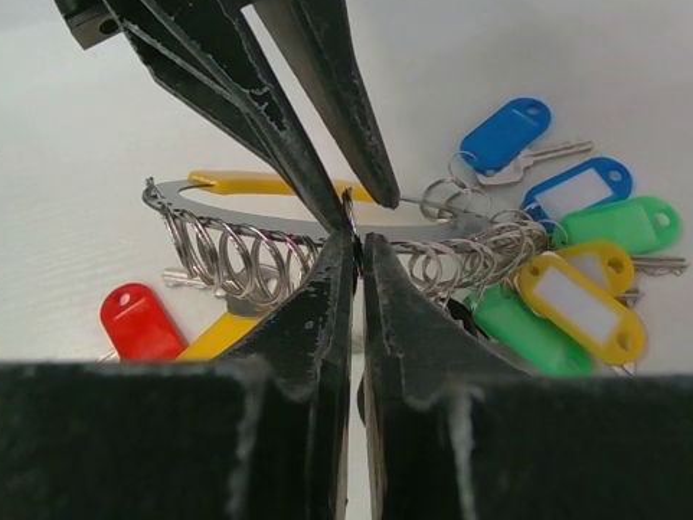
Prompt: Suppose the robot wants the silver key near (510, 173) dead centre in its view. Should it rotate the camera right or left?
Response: right

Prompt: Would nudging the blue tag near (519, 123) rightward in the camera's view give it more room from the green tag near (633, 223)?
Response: no

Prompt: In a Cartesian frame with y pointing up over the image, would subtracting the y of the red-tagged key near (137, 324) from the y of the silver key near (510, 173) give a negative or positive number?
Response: positive

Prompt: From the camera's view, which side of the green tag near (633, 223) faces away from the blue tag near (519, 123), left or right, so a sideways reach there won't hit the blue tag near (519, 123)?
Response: right

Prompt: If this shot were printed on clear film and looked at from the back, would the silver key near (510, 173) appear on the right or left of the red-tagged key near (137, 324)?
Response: left

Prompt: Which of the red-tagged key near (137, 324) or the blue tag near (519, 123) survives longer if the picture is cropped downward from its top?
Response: the red-tagged key

